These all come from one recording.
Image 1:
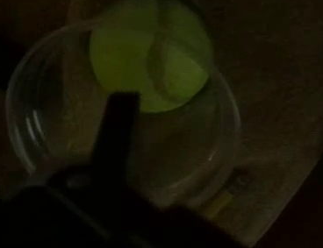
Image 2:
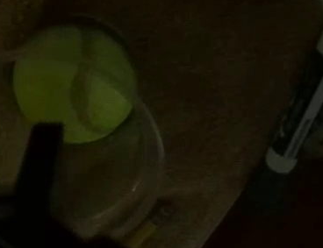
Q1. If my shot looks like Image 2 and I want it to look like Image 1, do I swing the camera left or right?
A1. left

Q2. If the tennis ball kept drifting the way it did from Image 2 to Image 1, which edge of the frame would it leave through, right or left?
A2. right

